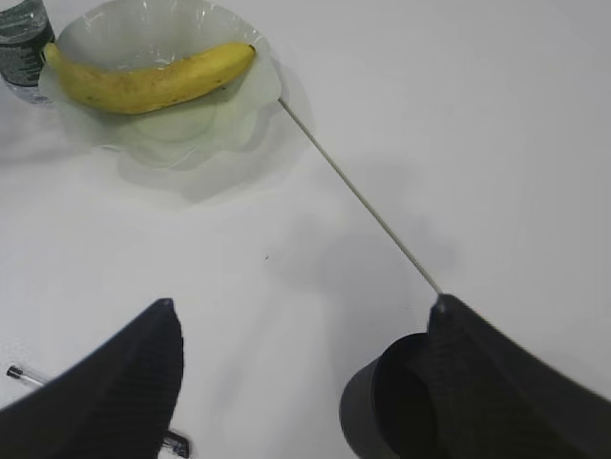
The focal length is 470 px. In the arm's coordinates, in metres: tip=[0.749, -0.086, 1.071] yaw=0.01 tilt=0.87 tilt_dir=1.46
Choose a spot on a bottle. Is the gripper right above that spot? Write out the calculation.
Bottle: pixel (26, 31)
Going straight down, the gripper lands at: (246, 392)
Gap right in the image ≈ -0.207 m
Gap up in the image ≈ 0.296 m
Image right, in the arm's axes = (cos(yaw), sin(yaw)) = (cos(0.01), sin(0.01)) = (1.000, 0.010)
Image up, in the arm's axes = (-sin(yaw), cos(yaw)) = (-0.010, 1.000)
Move = gap right * image right + gap up * image up = -0.207 * (1.000, 0.010) + 0.296 * (-0.010, 1.000) = (-0.210, 0.294) m
Goal = tip + move = (0.749, -0.086) + (-0.210, 0.294) = (0.539, 0.208) m
Length of the move = sqrt((-0.210)^2 + 0.294^2) = 0.361 m
Lined up (within 0.02 m)? 0.361 >= 0.02, so no
